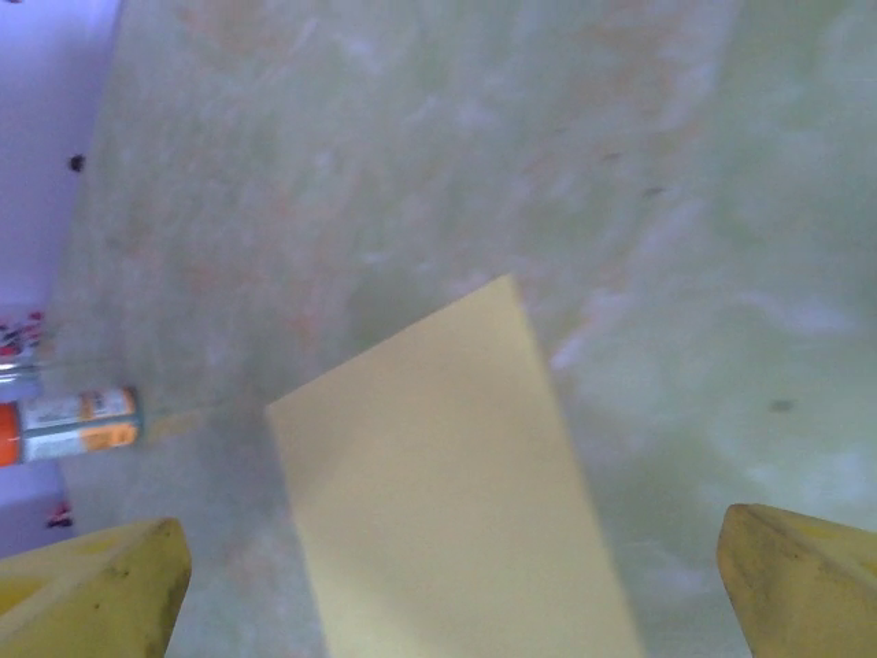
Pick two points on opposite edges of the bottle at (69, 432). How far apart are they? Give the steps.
Real size ≈ 4.9 cm
Endpoints: (64, 396), (73, 455)
Size in pixels = √((73 − 64)² + (455 − 396)²) = 60 px
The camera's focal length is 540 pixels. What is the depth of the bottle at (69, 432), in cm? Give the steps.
Depth = focal length × real size / size in pixels = 540 × 4.9 / 60 = 44.1 cm
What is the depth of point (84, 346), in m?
0.58
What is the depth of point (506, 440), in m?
0.21
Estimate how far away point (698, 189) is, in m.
0.16
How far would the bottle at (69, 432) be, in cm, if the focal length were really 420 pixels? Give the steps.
Depth = focal length × real size / size in pixels = 420 × 4.9 / 60 = 34.3 cm
